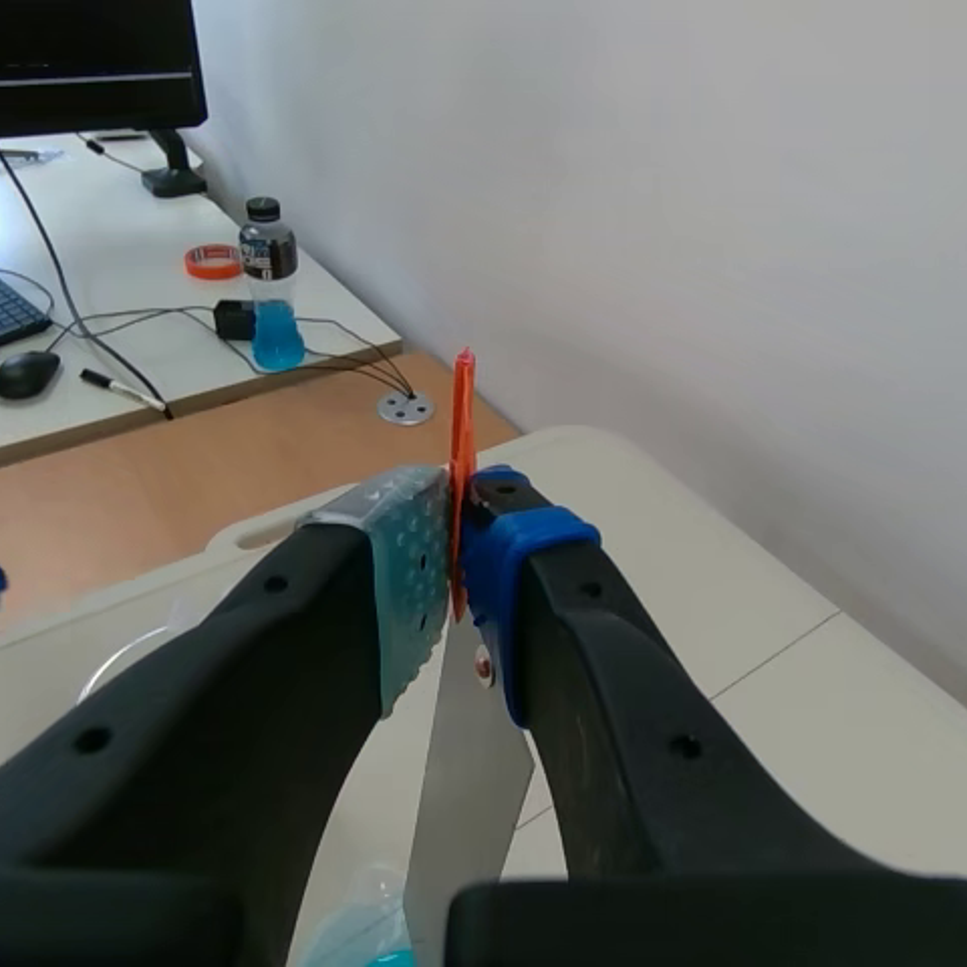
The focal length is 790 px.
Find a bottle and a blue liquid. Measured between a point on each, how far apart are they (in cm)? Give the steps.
Bottle: pixel (268, 246), depth ~ 96.4 cm
Blue liquid: pixel (277, 341), depth ~ 106.8 cm
Offset in the image plane ~ 10.1 cm
Depth offset = 106.8 - 96.4 = 10.4 cm
Distance = sqrt(offset in the image plane**2 + depth offset**2) = sqrt(10.1**2 + 10.4**2) = 14.5 cm
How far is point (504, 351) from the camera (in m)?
1.00
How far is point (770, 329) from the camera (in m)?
0.68
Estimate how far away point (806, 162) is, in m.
0.59
